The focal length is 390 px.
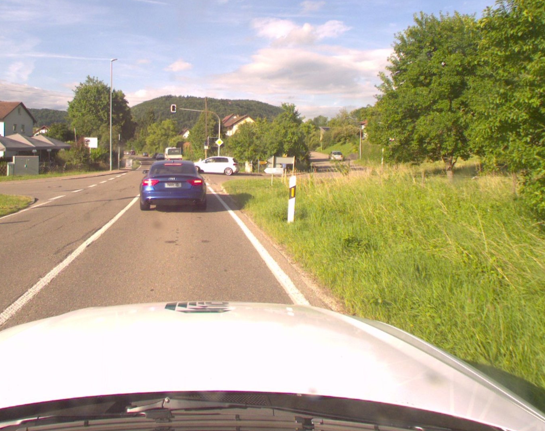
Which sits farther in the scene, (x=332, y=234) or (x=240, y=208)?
(x=240, y=208)

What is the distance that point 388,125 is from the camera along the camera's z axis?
19460 millimetres

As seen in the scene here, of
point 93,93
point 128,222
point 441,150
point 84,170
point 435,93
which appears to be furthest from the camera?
point 93,93

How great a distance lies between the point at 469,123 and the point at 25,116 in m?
63.3

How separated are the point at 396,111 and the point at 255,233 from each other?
12.5 meters

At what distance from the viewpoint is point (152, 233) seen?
7.40 meters

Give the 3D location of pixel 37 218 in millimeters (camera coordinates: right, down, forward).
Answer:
(-5878, 153, 8895)

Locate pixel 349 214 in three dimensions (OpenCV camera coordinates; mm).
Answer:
(1631, -72, 9555)

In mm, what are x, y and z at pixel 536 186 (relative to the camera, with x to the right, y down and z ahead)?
(3462, -451, 6145)

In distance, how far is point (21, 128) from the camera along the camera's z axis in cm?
5260

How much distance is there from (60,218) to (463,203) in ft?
31.9

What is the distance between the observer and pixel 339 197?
38.8ft

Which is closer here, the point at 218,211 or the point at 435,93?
the point at 218,211

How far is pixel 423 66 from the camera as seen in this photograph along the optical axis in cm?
1820

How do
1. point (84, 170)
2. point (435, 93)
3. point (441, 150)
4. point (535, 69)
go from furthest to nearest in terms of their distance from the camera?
point (84, 170), point (441, 150), point (435, 93), point (535, 69)

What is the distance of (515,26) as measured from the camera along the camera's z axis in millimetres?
5560

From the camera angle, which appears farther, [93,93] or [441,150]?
[93,93]

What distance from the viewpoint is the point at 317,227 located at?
757 centimetres

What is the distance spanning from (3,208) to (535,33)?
41.7 ft

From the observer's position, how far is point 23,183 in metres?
23.4

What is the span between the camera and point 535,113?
631 centimetres

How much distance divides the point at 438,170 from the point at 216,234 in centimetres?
1915

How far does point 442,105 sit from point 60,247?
16.1 m
